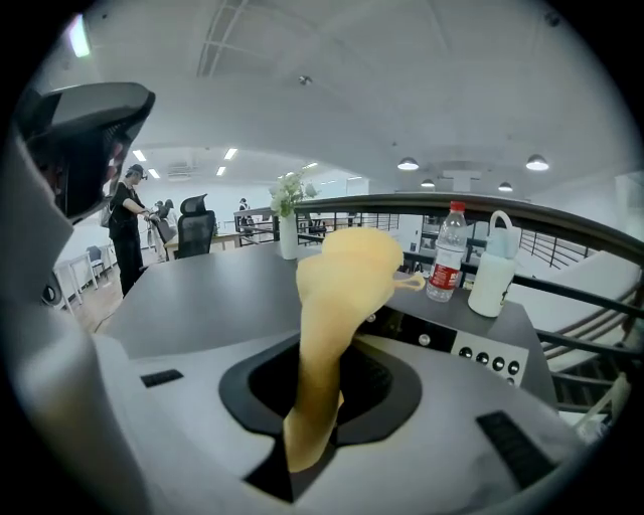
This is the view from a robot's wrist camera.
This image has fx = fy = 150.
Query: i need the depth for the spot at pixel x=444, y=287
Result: Approximately 28.0 cm.
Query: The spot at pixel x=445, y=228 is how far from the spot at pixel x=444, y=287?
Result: Approximately 12.7 cm.
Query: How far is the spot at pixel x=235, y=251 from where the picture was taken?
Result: Approximately 74.3 cm.
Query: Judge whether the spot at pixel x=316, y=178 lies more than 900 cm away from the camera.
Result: No.
